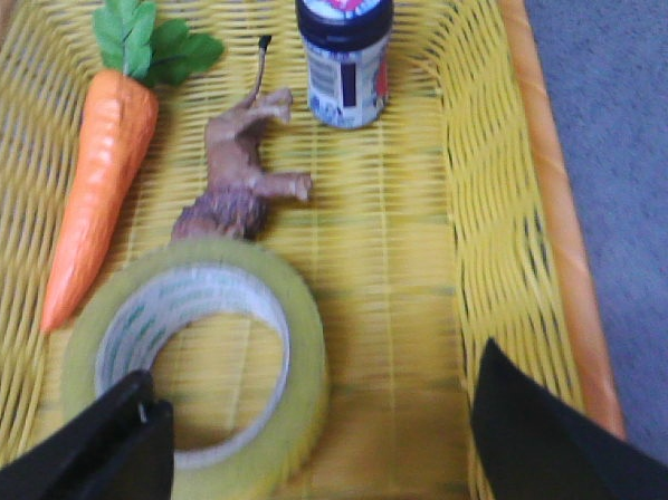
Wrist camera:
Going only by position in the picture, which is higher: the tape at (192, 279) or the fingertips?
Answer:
the tape at (192, 279)
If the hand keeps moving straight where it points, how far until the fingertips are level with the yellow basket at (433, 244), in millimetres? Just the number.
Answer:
179
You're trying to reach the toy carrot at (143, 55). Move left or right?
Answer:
left
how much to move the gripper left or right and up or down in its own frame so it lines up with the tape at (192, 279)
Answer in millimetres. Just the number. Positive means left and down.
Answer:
(+55, +28)
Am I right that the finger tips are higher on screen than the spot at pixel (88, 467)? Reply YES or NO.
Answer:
YES
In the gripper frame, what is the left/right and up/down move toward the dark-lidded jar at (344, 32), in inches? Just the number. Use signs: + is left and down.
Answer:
(-0.6, -3.1)
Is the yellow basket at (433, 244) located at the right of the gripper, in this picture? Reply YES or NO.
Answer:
YES
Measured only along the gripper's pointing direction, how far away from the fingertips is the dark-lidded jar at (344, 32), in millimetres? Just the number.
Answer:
184
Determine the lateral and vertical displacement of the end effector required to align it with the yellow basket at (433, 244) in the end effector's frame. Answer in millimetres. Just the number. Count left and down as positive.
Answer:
(-66, +27)
